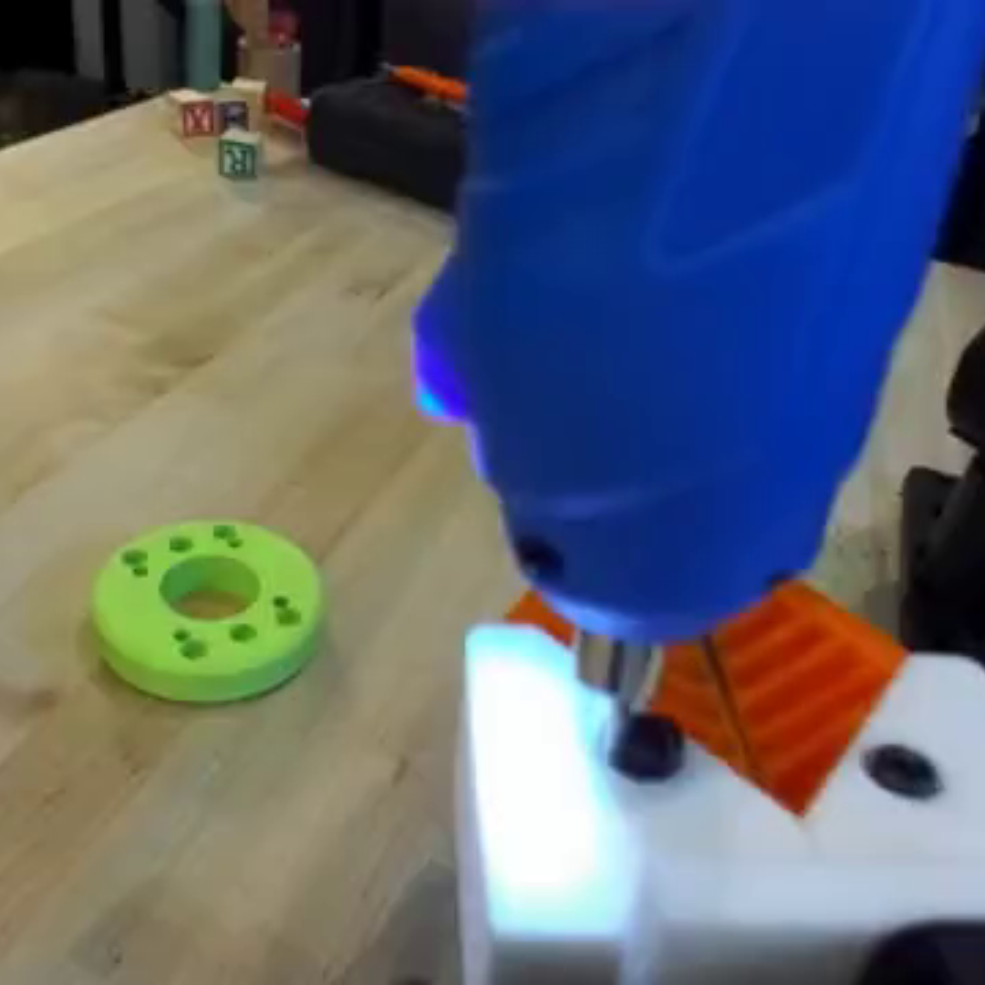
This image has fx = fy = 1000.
Can you estimate how wide the lime-green disc located at (209,586) actually is?
=> The lime-green disc located at (209,586): about 8.4 centimetres.
So how far away from us is the lime-green disc located at (209,586) in this picture?
=> About 40.7 centimetres.
